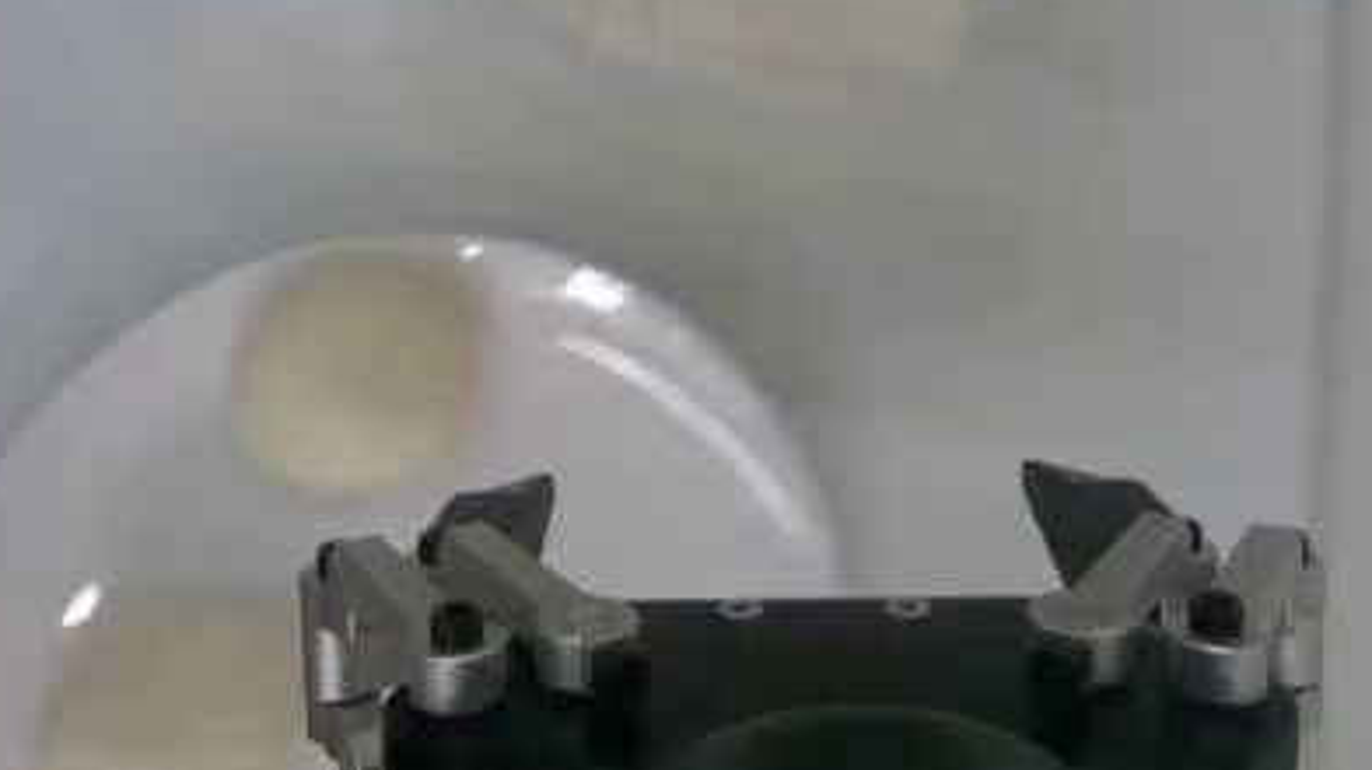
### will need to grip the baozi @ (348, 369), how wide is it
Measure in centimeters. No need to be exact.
8 centimeters

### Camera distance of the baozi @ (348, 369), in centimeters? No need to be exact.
41 centimeters

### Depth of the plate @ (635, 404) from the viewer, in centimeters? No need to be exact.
43 centimeters

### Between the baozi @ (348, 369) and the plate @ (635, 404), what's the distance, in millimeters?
104 millimeters

